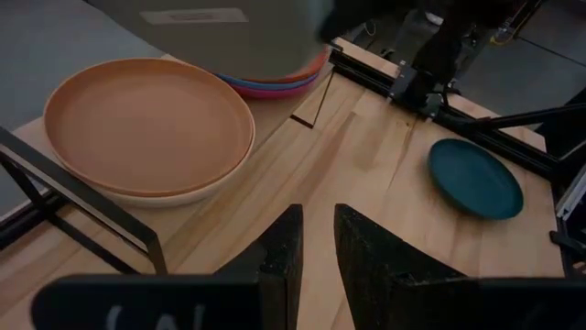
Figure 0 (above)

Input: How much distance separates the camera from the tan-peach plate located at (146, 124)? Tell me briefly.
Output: 30.2 centimetres.
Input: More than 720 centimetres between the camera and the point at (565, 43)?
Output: no
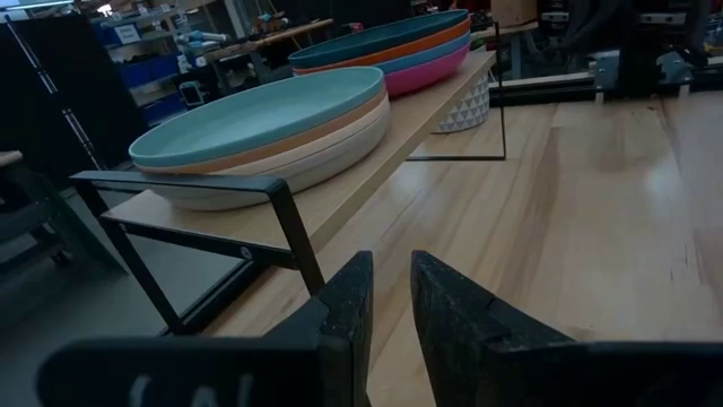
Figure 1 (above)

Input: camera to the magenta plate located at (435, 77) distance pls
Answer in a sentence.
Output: The depth is 33.8 centimetres.
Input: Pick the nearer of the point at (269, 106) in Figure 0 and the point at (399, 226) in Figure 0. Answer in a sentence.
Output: The point at (269, 106) in Figure 0 is nearer the lens.
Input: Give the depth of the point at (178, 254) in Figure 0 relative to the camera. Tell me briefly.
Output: Depth: 38.8 centimetres.
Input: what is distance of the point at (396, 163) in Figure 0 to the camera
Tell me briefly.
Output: Maybe 60.2 centimetres.
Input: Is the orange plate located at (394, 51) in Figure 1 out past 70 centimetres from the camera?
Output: no
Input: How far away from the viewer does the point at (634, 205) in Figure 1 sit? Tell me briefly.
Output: 35.9 centimetres, roughly.
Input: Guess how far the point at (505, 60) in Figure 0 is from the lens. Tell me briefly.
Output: About 314.1 centimetres.
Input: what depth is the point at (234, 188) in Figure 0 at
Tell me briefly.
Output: Maybe 47.1 centimetres.
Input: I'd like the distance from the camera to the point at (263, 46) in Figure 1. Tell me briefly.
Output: Close to 343.6 centimetres.
